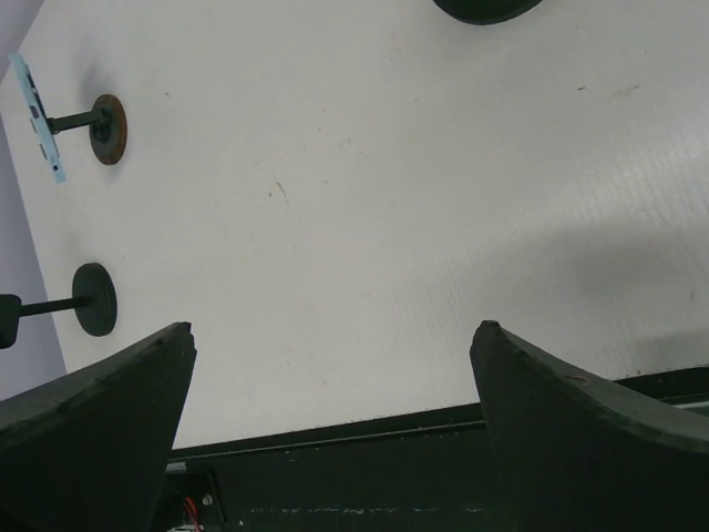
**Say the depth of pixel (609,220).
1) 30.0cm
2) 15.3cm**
1

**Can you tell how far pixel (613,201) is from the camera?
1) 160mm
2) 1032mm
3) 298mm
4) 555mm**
3

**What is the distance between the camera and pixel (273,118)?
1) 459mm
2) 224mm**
1

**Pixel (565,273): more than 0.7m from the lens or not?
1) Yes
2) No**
2

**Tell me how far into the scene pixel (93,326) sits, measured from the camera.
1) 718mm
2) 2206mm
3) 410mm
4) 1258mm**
1

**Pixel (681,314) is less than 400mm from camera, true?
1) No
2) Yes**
2

